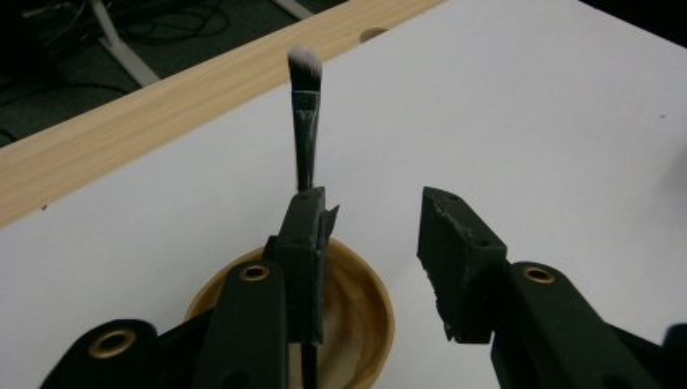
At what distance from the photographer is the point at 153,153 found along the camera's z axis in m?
0.264

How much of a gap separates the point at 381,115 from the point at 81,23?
1.782 meters

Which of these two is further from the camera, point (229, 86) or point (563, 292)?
point (229, 86)

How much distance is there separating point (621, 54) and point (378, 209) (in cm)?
36.1

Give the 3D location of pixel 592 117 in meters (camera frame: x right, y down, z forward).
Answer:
(0.233, -0.072, 0.327)

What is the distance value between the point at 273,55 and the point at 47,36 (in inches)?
64.65

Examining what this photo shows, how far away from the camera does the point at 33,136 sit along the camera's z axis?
0.956ft

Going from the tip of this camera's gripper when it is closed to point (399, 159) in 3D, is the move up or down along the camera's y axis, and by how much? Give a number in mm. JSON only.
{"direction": "up", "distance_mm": 35}

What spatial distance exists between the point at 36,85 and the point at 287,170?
5.104 feet

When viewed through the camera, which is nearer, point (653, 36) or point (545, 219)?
point (545, 219)

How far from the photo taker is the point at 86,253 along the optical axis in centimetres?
21.6

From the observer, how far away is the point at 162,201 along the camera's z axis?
0.242 meters

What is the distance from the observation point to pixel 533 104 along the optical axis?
1.085ft

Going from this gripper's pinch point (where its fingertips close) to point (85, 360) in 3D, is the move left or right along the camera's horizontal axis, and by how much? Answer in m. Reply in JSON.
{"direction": "left", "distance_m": 0.048}

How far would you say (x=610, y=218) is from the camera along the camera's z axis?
0.263 metres

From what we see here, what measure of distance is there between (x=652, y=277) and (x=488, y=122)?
0.164 m

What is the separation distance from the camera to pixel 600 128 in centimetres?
31.8

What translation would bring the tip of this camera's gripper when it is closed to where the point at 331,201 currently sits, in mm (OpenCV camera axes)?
(-18, -2, 139)

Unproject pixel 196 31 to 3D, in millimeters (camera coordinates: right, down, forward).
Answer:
(-640, -711, 1523)

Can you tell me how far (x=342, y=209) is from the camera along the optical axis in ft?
0.817

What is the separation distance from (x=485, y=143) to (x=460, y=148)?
0.024 metres

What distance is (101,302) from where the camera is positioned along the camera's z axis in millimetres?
201

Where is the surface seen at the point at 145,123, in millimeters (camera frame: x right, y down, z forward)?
(-175, -62, 308)

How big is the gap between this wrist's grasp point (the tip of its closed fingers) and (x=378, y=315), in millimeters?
45

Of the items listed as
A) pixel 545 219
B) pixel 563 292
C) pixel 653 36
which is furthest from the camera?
pixel 653 36

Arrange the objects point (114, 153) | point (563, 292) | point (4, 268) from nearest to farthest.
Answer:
point (563, 292), point (4, 268), point (114, 153)

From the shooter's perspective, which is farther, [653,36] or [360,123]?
[653,36]
